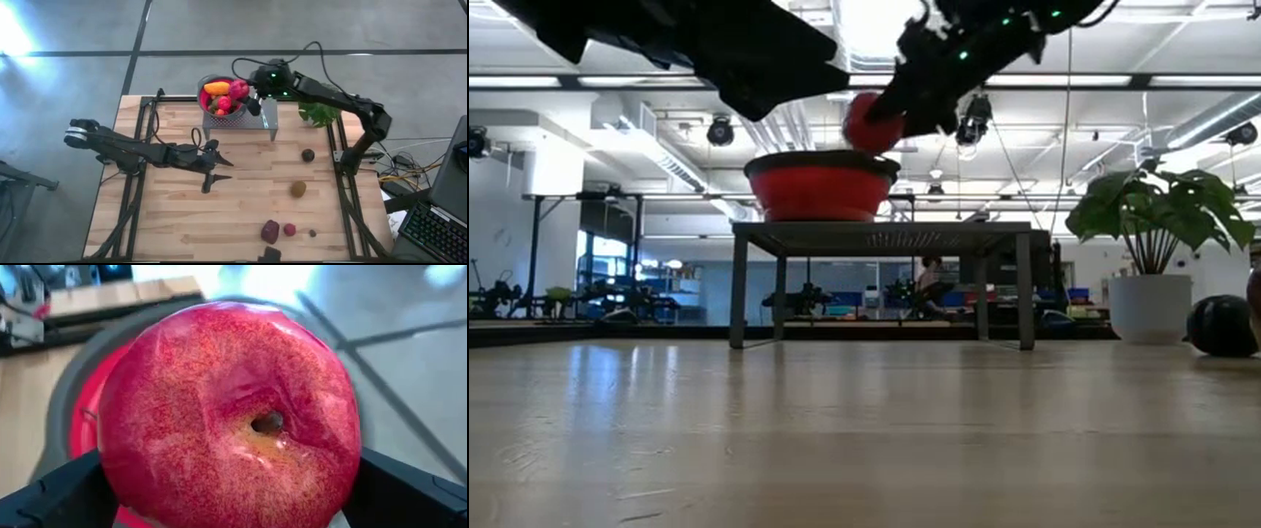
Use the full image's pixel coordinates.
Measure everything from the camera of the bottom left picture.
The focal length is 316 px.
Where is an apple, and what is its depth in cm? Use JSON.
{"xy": [229, 427], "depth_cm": 7.9}
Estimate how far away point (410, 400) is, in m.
1.660
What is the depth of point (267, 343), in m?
0.083
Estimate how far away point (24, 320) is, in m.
0.529
